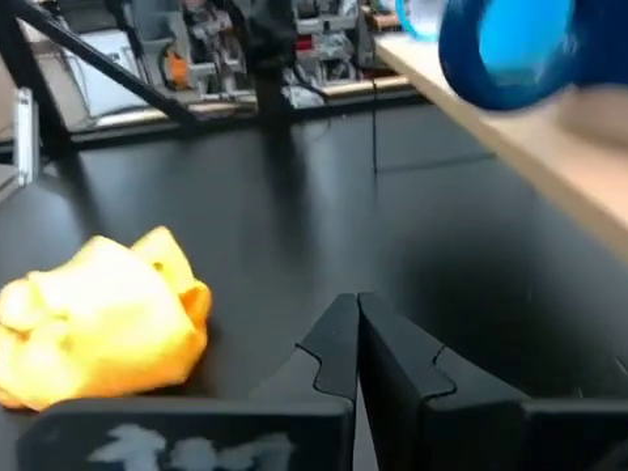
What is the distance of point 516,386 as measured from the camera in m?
0.253

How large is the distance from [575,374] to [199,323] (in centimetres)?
24.7

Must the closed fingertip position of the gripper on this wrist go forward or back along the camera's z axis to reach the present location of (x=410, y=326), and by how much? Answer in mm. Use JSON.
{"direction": "back", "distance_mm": 26}

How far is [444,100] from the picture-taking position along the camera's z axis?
10.42 inches

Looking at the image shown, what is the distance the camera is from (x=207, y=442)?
36mm

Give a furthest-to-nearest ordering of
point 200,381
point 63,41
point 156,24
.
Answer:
point 156,24 > point 63,41 > point 200,381

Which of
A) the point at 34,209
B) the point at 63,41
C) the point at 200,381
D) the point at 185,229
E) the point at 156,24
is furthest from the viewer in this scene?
the point at 156,24

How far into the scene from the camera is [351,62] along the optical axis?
2560mm

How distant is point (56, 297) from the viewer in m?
0.308

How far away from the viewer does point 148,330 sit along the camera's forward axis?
0.877ft

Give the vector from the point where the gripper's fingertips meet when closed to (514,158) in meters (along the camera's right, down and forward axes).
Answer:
(0.079, -0.053, 0.079)

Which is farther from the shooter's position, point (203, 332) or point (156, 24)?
point (156, 24)

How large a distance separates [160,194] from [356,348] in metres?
0.508

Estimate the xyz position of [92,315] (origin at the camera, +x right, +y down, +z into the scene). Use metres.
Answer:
(-0.138, 0.050, 0.262)

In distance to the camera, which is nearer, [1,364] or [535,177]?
[535,177]

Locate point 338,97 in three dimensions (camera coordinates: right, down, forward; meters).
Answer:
(0.042, -0.242, 0.745)

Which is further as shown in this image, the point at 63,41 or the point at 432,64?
the point at 63,41

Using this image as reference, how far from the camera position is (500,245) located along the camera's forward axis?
0.370 meters

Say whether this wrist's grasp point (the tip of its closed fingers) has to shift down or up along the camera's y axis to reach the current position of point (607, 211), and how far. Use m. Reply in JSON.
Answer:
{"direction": "up", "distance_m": 0.027}

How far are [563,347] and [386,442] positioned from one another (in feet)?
0.810

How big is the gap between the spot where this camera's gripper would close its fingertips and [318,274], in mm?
256

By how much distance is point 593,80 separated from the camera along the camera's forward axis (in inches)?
6.53

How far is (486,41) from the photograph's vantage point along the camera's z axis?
162 millimetres

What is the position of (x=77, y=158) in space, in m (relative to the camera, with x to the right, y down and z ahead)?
(-0.386, -0.125, 0.689)

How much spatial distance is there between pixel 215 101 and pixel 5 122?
10.513 feet

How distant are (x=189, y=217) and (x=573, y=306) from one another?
37.5 cm

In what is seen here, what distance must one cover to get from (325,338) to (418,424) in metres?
0.023
